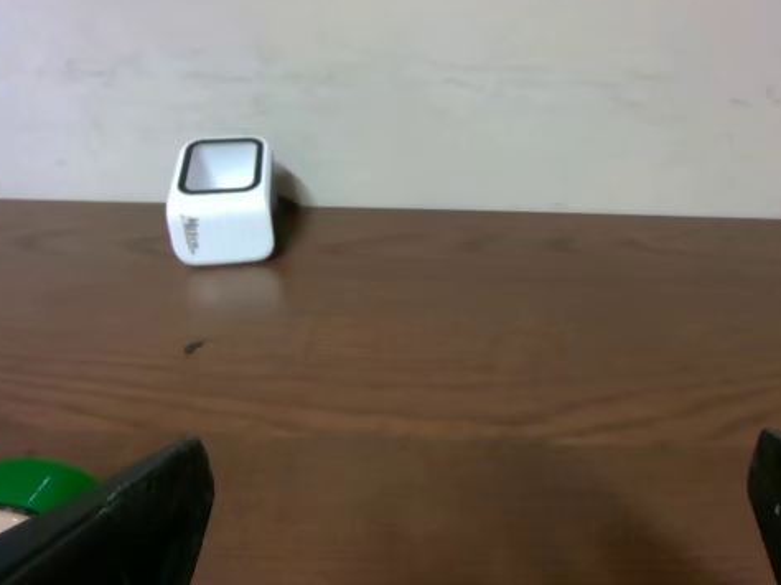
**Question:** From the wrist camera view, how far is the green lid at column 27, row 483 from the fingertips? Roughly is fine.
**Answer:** 0.21 m

